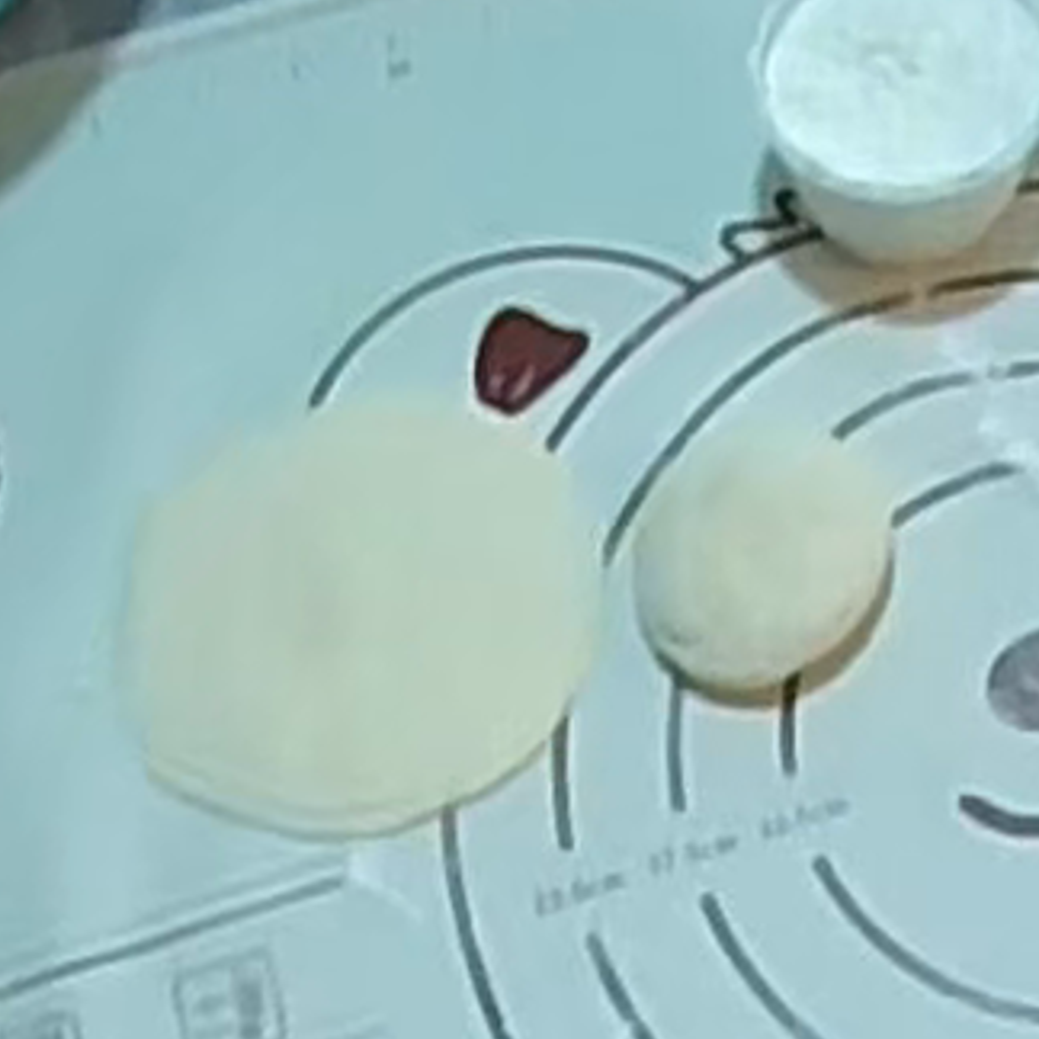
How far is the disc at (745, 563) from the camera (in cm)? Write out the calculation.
Edge pixels: (762, 427), (762, 701)
True size ≈ 6.0 cm
Apparent size = 701 - 427 = 274 px
Focal length ≈ 2420 px
Depth = focal length · true size / apparent size = 2420 · 6.0 / 274 = 53.0 cm
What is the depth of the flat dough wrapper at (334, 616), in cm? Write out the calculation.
Edge pixels: (124, 622), (595, 622)
True size ≈ 10.4 cm
Apparent size = 595 - 124 = 471 px
Depth = focal length · true size / apparent size = 2420 · 10.4 / 471 = 53.4 cm
